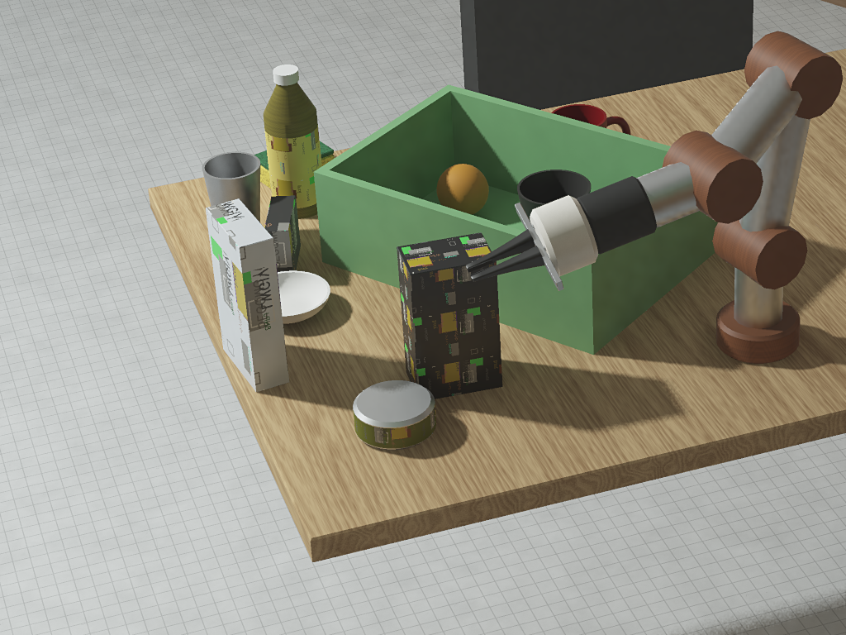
The box at (449,317) is at a depth of 2.34m.
Between the bottle at (292,140) and the surface at (749,75), the one lying at greater depth is the bottle at (292,140).
The segment joining the surface at (449,308) and the box at (449,317) has a length of 0.01m.
